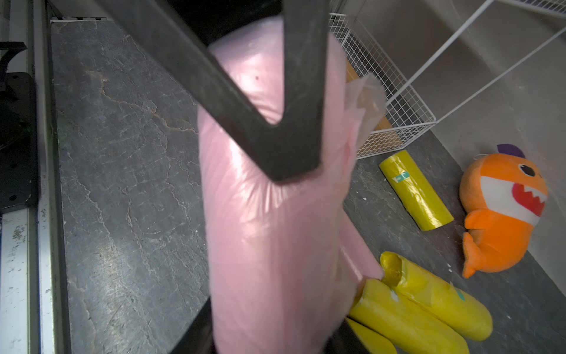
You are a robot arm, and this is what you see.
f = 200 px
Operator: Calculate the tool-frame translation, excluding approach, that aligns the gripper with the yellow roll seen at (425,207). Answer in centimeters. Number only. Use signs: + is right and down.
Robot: [24.8, 9.7]
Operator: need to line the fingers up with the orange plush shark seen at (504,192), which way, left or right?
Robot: right
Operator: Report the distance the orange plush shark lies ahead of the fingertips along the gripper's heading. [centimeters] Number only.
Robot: 22.2
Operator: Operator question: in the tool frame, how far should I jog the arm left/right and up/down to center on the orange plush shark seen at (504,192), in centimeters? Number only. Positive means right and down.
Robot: [37.9, 7.8]
